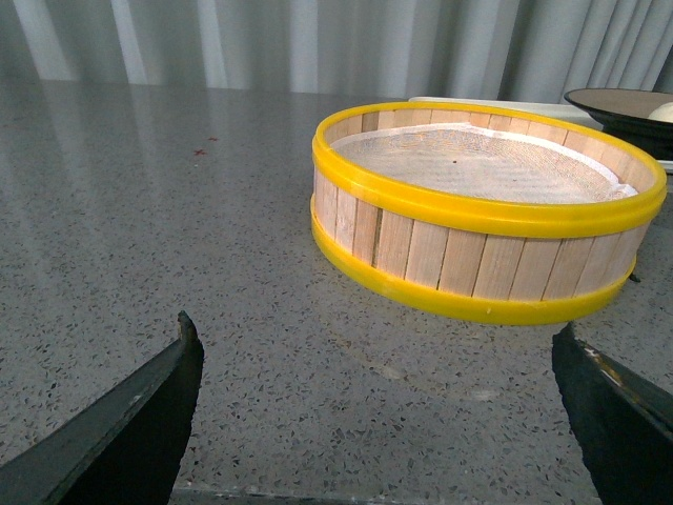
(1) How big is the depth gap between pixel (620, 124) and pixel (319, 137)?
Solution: 9.5cm
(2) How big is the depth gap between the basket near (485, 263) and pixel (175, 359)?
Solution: 11.6cm
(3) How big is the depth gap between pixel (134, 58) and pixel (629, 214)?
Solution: 49.7cm
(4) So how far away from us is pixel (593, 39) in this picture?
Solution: 66.1cm
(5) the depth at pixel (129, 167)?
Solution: 38.9cm
